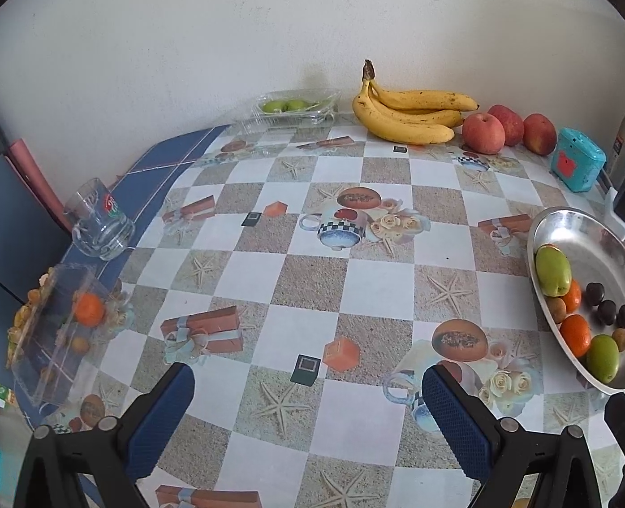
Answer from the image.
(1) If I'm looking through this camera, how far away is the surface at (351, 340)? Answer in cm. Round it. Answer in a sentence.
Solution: In this image, the depth of the surface at (351, 340) is roughly 22cm.
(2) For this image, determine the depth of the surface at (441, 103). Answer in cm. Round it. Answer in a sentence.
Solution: In this image, the depth of the surface at (441, 103) is roughly 39cm.
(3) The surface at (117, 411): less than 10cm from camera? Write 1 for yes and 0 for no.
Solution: 0
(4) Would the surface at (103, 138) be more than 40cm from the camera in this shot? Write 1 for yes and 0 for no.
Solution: 1
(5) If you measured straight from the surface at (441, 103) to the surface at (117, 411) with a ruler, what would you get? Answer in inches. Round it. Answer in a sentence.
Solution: From the surface at (441, 103) to the surface at (117, 411) it is 25in.
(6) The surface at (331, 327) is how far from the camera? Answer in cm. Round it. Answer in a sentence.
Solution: In camera coordinates, the surface at (331, 327) has a depth of 24cm.
